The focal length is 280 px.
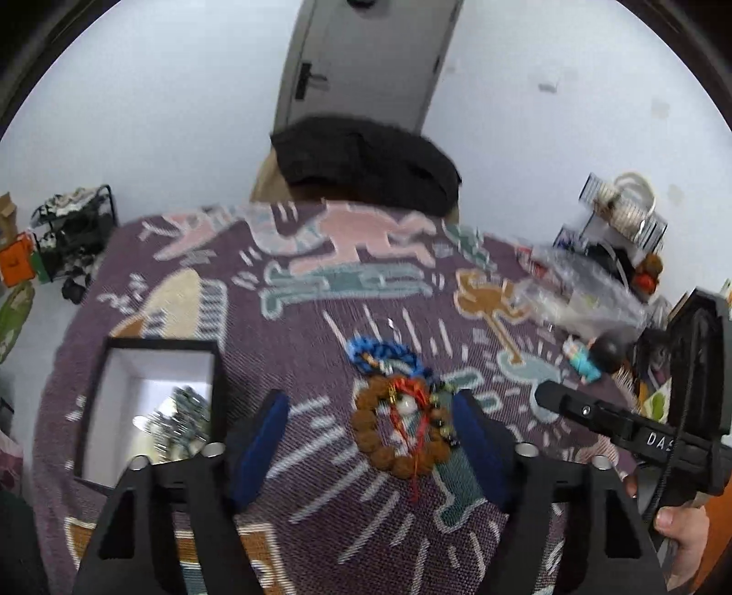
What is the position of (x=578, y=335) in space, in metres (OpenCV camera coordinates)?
(0.350, 0.029, 0.376)

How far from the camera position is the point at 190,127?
1.011 meters

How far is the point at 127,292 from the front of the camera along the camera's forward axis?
0.811 ft

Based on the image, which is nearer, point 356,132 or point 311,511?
point 311,511

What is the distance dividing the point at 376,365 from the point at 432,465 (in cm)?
9.9

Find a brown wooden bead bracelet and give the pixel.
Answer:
[389,435]

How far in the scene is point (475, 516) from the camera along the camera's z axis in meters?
0.178

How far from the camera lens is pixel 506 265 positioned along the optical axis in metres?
0.514

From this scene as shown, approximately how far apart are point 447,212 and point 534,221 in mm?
536

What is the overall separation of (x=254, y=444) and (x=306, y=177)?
56.2 cm

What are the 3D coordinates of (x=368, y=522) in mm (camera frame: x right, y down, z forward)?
(0, 148, 166)

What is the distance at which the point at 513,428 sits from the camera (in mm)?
250

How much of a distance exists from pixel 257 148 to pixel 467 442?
167.6 cm

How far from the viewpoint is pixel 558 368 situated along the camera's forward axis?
0.335 m

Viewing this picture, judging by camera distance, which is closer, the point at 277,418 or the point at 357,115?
the point at 277,418

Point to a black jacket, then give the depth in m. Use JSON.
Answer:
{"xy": [366, 160], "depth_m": 0.585}

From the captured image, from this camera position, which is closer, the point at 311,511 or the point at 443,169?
the point at 311,511

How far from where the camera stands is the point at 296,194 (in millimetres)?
553

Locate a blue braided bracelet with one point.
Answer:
(382,355)

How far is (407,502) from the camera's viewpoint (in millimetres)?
182
